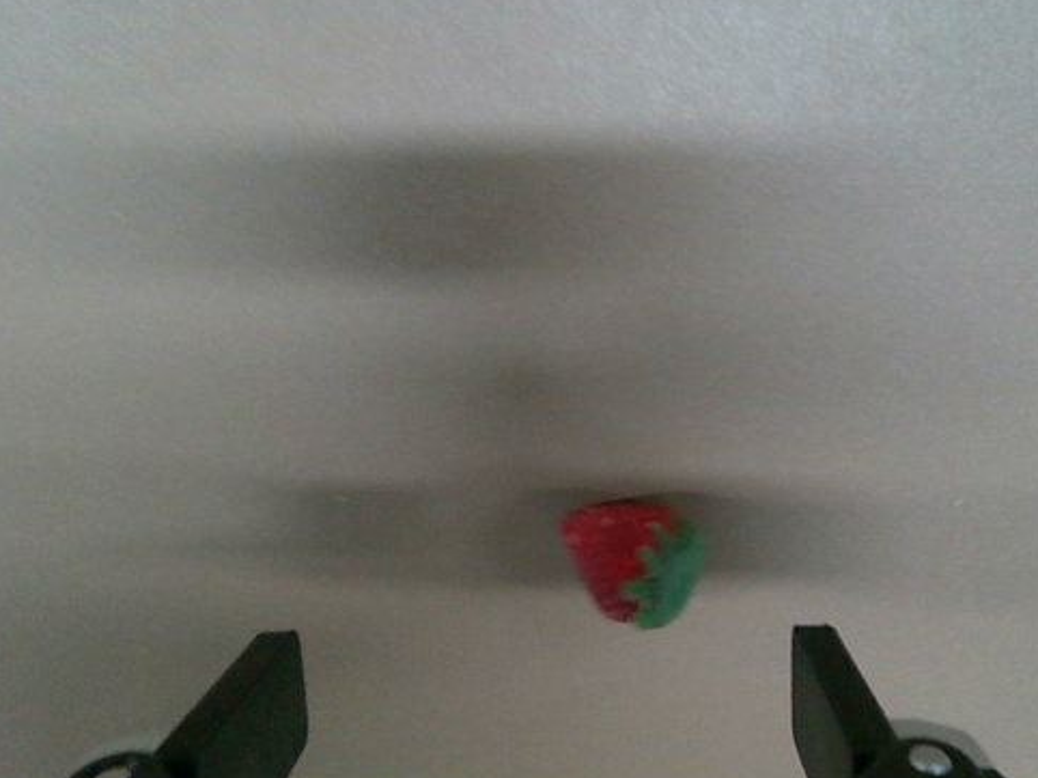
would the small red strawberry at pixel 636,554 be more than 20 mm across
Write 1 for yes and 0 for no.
1
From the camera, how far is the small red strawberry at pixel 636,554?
about 20.9 cm
